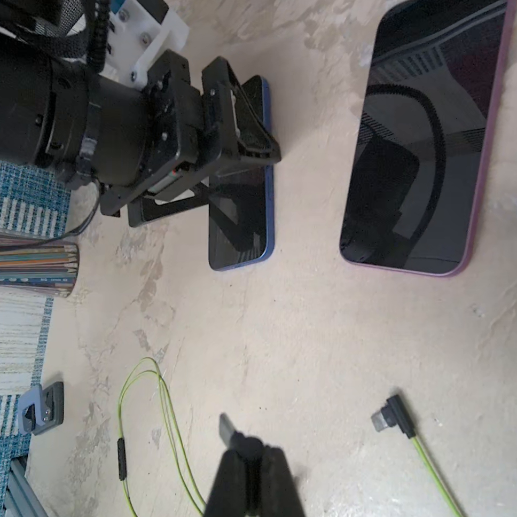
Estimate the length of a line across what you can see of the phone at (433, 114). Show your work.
True size ≈ 7.8 cm
Endpoints: (363, 103), (493, 125)
Size in the image = sqrt((493 - 363)^2 + (125 - 103)^2) = 132 px
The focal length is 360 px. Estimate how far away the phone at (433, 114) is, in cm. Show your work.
Depth = focal length * true size / size in the image = 360 * 7.8 / 132 = 21.3 cm
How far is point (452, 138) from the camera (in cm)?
19.2
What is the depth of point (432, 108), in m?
0.202
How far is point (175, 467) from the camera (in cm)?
32.0
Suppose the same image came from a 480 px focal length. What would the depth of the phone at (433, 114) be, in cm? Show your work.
Depth = focal length * true size / size in the image = 480 * 7.8 / 132 = 28.4 cm
